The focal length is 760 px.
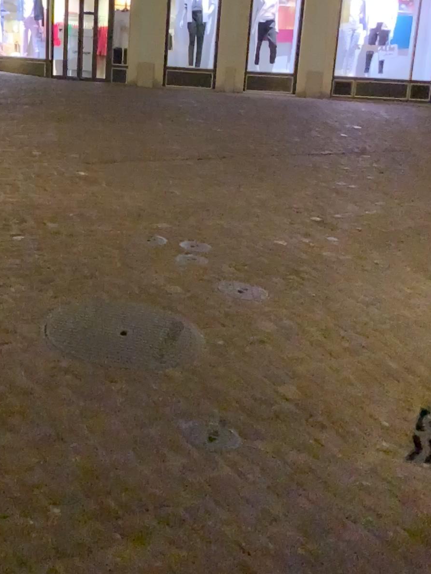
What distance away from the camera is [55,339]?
125 inches

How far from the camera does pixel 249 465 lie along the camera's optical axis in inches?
99.2

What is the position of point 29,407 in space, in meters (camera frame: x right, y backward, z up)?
(-0.65, -2.64, -0.42)

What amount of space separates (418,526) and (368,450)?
1.44 ft

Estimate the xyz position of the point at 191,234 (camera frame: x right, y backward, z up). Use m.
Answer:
(-0.15, -4.87, 0.33)

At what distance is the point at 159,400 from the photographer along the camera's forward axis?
2854 mm

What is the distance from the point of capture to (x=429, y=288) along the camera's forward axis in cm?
443

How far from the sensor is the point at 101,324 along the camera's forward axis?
3404 mm

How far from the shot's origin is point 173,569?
198 centimetres

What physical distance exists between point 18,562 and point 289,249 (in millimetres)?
3192

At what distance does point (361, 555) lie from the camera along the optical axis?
215 centimetres

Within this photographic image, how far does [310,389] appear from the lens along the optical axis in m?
3.13

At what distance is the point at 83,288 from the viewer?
378 cm

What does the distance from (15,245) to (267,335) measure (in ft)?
5.21

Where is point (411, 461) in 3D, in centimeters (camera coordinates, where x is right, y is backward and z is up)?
(68, -272, -60)
